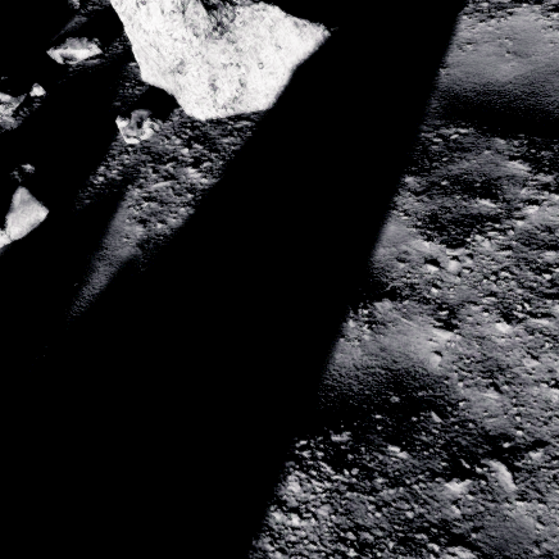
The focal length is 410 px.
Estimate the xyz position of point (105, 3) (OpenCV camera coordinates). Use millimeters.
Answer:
(-2394, -3822, 6543)

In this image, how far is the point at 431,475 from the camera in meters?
2.23

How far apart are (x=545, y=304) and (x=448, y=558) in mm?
1674

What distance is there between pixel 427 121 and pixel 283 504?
3.35m

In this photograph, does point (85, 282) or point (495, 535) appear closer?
point (495, 535)

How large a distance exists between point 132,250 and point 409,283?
2.46 m

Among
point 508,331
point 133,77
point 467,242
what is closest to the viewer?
point 508,331

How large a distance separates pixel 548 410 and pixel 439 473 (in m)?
0.75

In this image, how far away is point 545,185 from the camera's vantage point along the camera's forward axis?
9.79 ft

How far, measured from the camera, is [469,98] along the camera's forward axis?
3.72 meters

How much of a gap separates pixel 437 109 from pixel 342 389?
2.70m

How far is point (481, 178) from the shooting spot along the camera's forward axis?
321 cm

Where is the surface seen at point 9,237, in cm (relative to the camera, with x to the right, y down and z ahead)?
(-253, -35, 423)

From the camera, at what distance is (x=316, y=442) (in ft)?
8.25

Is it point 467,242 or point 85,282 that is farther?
point 85,282

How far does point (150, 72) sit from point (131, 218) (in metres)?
1.96

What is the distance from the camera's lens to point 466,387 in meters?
2.44

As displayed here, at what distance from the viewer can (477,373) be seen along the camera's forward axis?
246cm

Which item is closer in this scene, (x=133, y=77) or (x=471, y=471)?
(x=471, y=471)

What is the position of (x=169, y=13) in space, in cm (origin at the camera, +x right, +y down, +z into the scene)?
(-94, -232, 405)

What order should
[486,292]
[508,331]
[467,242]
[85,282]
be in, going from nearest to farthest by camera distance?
[508,331] → [486,292] → [467,242] → [85,282]

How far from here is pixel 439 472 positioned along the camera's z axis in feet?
7.31

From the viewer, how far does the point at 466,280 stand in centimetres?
282
